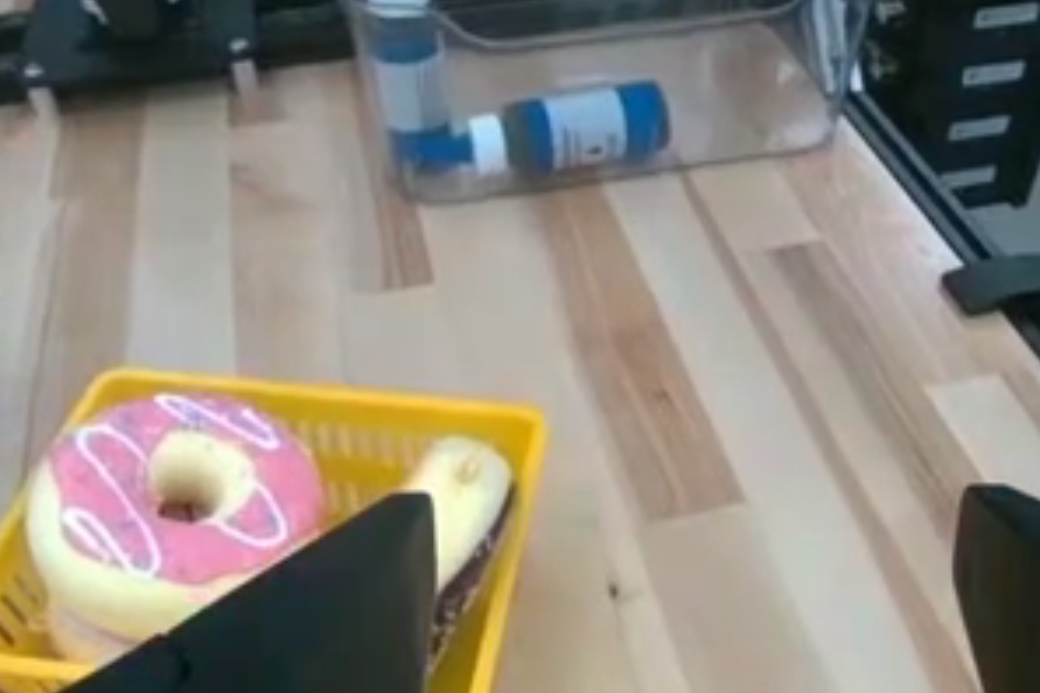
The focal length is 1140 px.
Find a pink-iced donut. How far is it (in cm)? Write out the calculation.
Pixel: (173, 488)
Endpoints: (44, 577), (282, 428)
Apparent span = √((282 − 44)² + (577 − 428)²) = 281 px
Physical span ≈ 7.8 cm
Depth = focal length × physical span / apparent span = 1140 × 7.8 / 281 = 31.6 cm
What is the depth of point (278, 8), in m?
0.675
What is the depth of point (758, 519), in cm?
40.8
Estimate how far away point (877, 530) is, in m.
0.404
